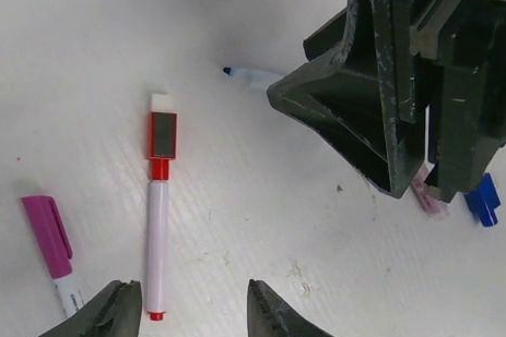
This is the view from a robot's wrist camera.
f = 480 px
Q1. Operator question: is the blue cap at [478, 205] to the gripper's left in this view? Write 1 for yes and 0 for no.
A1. 0

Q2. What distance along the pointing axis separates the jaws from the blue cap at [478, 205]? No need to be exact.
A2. approximately 12 centimetres

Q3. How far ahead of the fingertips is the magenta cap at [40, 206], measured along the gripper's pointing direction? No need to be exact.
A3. approximately 7 centimetres

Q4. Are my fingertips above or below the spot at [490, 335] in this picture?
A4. above

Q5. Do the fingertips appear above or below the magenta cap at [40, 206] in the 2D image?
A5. below

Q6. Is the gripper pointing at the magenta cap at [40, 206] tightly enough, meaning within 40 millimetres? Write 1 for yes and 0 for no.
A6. 0

